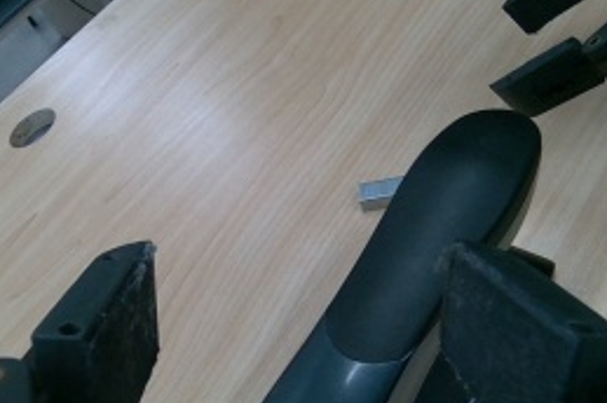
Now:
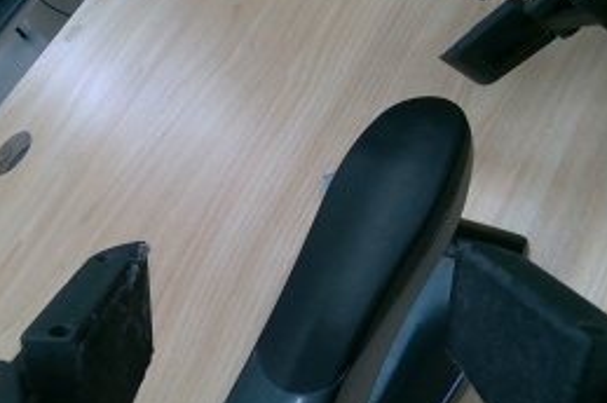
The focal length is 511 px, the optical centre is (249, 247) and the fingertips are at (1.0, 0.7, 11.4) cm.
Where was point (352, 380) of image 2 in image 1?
[416, 359]
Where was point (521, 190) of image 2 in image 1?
[549, 219]
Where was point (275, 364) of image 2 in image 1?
[344, 336]
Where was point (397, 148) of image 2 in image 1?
[474, 150]
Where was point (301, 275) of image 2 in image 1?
[374, 255]
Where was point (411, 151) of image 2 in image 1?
[487, 153]
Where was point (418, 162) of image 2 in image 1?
[494, 164]
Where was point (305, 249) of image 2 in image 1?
[379, 233]
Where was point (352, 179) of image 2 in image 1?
[427, 174]
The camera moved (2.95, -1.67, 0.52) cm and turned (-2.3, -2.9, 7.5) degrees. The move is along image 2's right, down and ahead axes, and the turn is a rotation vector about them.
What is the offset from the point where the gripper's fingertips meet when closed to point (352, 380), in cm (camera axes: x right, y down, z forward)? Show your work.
Same point in image 1: (416, 359)
Lens distortion: small
With the camera's turn undone = (416, 359) rotated by (2.3, 2.9, -7.5) degrees = (456, 315)
Shift in x = 456 − 352 = 104 px
Pixels from centre = 456 − 249 = 207 px
Depth = (focal length × move right − pixels from centre × move ahead) / shift = (511 × 2.95 − 207 × 0.52) / 104 = (1507.45 − 107.64) / 104 = 1399.81 / 104 = 13.5 cm
Right of the camera = (x − centre x) × depth / focal length = (352 − 249) × 13.5 / 511 = 2.7 cm
Down from the camera = (y − centre y) × depth / focal length = (380 − 247) × 13.5 / 511 = 3.5 cm
From the fingertips = (right, down, depth) − fingertips = (2.7, 3.5, 13.5) − (1.0, 0.7, 11.4) = (1.7, 2.8, 2.1) cm
Would the fingertips close on that exact spot? no
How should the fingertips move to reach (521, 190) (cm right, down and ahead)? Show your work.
Same point in image 1: (549, 219)
Lens distortion: small
With the camera's turn undone = (549, 219) rotated by (2.3, 2.9, -7.5) degrees = (578, 155)
Shift in x = 578 − 521 = 57 px
Pixels from centre = 578 − 249 = 329 px
Depth = (focal length × move right − pixels from centre × move ahead) / shift = (511 × 2.95 − 329 × 0.52) / 57 = (1507.45 − 171.08) / 57 = 1336.37 / 57 = 23.4 cm
Right of the camera = (x − centre x) × depth / focal length = (521 − 249) × 23.4 / 511 = 12.5 cm
Down from the camera = (y − centre y) × depth / focal length = (190 − 247) × 23.4 / 511 = -2.6 cm
From the fingertips = (right, down, depth) − fingertips = (12.5, -2.6, 23.4) − (1.0, 0.7, 11.4) = (11.5, -3.3, 12.0) cm
Would the fingertips close on that exact spot? no
